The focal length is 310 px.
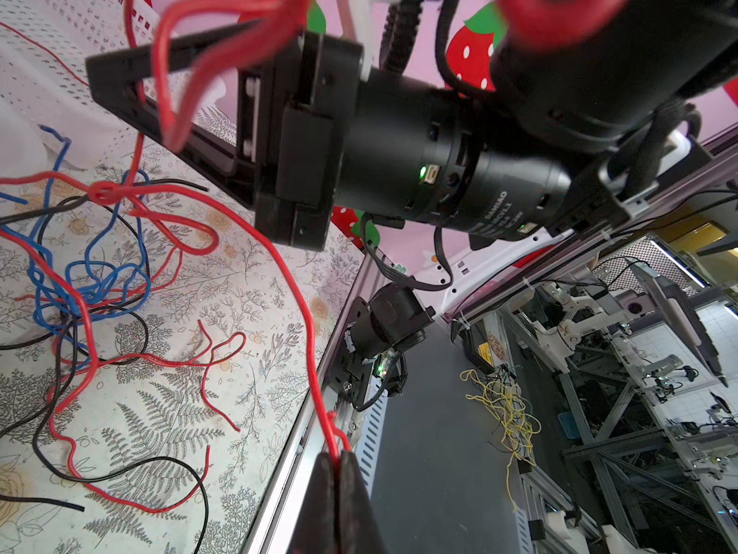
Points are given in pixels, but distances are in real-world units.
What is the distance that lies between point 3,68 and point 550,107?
1.351 feet

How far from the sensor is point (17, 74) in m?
0.243

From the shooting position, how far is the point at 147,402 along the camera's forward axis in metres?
0.269

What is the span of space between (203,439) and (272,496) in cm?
9.1

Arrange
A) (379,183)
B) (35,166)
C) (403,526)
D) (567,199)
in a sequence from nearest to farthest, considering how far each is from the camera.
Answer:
(379,183) < (567,199) < (35,166) < (403,526)

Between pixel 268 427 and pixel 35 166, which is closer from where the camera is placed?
pixel 35 166

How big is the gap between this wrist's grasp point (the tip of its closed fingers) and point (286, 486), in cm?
29.5

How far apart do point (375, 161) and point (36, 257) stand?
1.091 ft

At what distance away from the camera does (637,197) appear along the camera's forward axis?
16.8 cm

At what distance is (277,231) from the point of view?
119 mm

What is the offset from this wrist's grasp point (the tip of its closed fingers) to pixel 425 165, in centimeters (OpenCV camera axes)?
(3.3, -9.7, 4.1)

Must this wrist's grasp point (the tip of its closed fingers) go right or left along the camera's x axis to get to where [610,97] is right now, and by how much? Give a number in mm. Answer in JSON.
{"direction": "right", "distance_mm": 82}

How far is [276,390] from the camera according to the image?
373mm

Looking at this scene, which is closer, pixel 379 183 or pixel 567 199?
pixel 379 183

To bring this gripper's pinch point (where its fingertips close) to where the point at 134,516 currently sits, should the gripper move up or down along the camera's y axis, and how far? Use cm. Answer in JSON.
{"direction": "down", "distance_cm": 12.5}

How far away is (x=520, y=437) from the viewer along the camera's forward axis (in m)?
0.722

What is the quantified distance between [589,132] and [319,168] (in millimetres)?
92

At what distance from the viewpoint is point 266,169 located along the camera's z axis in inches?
4.68

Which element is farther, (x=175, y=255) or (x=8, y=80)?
(x=175, y=255)

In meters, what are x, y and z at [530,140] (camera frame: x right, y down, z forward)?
(0.066, -0.052, 0.139)

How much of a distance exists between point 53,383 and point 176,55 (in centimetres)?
27.5

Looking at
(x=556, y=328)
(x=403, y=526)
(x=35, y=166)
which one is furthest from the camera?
(x=556, y=328)

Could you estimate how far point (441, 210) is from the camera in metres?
0.148

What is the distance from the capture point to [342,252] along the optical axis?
65.5 centimetres

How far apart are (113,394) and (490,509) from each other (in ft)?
1.923

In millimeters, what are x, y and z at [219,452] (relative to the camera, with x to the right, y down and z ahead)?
(-151, 165, 292)

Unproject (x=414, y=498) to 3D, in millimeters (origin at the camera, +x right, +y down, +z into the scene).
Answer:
(62, 292, 433)
